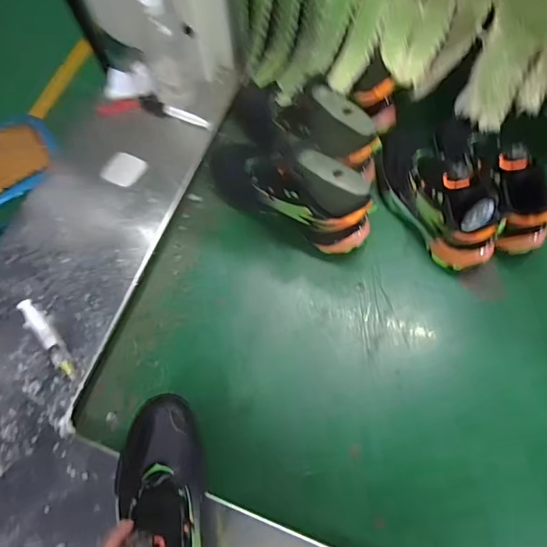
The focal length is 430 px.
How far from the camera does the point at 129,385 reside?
59.5 cm

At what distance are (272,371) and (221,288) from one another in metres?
0.14

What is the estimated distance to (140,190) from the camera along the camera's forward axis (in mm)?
674

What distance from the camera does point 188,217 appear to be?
27.28 inches

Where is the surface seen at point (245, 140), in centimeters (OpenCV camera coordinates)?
(-4.7, -22.8, 73.3)

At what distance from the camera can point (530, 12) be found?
528 millimetres

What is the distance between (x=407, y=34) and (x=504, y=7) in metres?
0.12

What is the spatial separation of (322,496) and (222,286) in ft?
1.03

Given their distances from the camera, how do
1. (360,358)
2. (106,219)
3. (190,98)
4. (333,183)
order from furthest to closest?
(190,98) > (106,219) > (360,358) > (333,183)

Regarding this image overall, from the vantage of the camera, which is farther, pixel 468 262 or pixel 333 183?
pixel 468 262

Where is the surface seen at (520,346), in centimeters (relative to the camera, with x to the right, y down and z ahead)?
(33.3, 9.8, 58.4)

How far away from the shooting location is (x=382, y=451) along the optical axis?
1.825ft

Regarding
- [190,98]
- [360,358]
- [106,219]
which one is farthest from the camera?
[190,98]

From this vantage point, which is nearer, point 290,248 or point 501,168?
point 501,168

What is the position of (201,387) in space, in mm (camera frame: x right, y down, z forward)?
(-98, 154, 592)

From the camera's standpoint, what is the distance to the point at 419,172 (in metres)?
0.61

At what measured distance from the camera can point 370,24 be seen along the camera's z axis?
1.862 ft

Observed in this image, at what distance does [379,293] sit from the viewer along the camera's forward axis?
0.63 metres

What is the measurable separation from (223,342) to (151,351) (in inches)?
3.95

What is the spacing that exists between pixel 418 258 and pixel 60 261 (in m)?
0.53

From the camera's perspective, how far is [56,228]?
63.8cm

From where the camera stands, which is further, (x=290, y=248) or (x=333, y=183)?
(x=290, y=248)

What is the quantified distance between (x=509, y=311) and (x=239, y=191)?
439 mm
